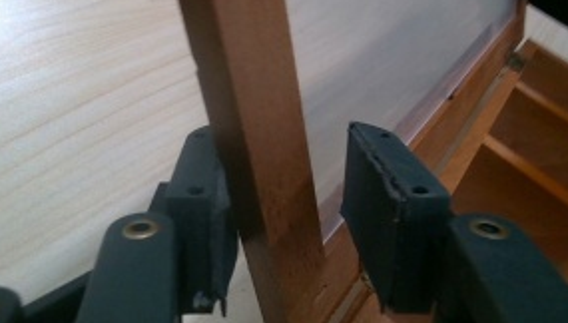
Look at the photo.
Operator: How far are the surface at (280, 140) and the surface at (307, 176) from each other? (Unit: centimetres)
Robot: Straight line: 1.2 centimetres.
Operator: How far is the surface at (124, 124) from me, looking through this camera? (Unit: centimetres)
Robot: Maybe 19.1 centimetres.
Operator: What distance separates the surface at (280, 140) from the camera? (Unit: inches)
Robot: Around 2.9 inches.
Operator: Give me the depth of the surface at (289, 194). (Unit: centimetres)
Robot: 7.9 centimetres from the camera.
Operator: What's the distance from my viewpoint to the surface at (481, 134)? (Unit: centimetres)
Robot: I'd say 18.4 centimetres.
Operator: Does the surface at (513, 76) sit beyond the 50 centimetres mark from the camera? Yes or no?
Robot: no
